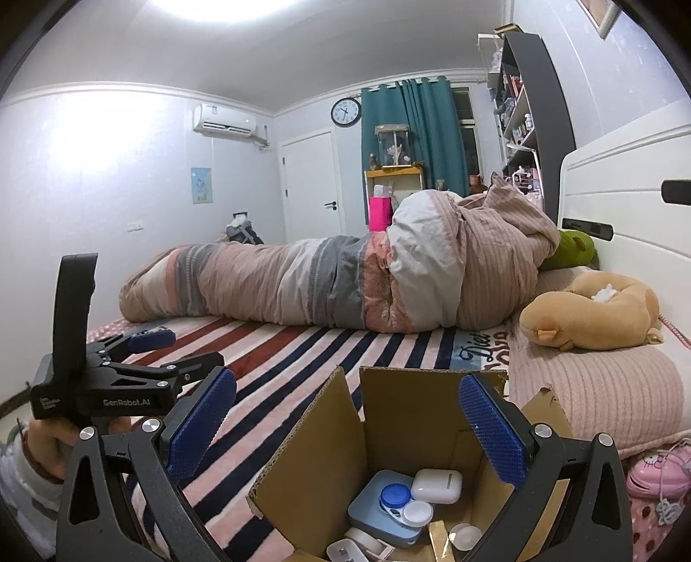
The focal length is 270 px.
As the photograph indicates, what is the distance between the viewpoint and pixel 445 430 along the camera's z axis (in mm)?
216

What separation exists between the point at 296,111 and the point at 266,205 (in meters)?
1.476

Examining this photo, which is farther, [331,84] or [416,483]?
[331,84]

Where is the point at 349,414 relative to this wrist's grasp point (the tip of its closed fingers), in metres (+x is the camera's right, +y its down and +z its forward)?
(0.003, 0.076, 0.102)

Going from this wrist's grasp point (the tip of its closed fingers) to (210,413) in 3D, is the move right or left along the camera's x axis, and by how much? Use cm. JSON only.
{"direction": "left", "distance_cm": 5.3}

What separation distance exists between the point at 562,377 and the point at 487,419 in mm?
317

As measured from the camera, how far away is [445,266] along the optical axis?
1.787 feet

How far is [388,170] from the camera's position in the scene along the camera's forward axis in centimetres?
264.9

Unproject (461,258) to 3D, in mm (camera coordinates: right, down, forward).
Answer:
(254, -77, 535)

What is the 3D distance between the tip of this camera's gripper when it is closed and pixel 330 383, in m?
0.091

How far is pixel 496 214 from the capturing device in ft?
1.826

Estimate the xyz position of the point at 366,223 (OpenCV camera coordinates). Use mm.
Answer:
(275, -874, 3234)

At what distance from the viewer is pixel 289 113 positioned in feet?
10.404

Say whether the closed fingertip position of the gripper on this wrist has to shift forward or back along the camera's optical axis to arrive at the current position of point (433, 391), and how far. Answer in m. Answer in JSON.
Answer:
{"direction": "forward", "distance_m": 0.080}

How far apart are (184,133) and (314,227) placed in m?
2.125

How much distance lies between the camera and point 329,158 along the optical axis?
3.160 m

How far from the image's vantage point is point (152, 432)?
0.060 m

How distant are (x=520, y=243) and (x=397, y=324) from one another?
0.365 meters

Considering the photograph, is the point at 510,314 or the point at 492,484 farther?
the point at 510,314

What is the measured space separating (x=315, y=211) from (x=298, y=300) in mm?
2988

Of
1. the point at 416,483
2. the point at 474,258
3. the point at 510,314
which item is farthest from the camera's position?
the point at 510,314

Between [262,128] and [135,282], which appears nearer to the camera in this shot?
[135,282]

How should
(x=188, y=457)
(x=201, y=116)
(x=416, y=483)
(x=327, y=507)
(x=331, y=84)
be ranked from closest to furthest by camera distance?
(x=188, y=457) < (x=327, y=507) < (x=416, y=483) < (x=201, y=116) < (x=331, y=84)

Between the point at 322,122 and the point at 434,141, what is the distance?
152.6 cm

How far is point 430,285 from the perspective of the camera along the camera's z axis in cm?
57.5

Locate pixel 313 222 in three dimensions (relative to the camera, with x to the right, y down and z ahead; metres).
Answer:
(-0.424, -0.976, 3.531)

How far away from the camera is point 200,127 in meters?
2.212
